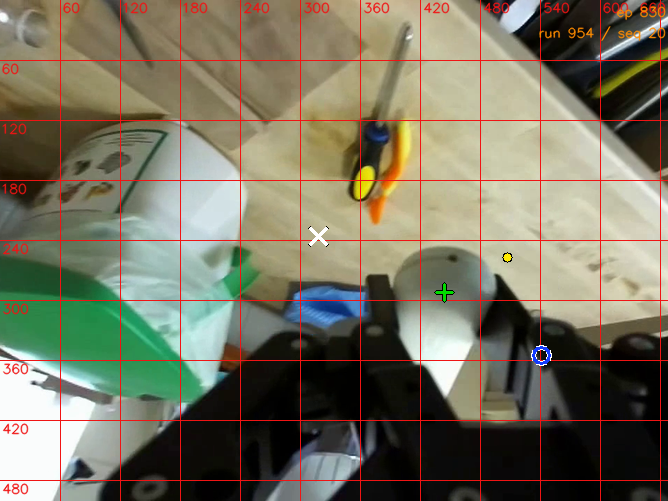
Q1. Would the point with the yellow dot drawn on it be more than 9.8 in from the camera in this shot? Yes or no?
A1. Yes.

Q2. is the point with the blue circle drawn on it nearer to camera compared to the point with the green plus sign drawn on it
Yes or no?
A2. Yes.

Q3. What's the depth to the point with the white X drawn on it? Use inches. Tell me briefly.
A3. About 25 in from the camera.

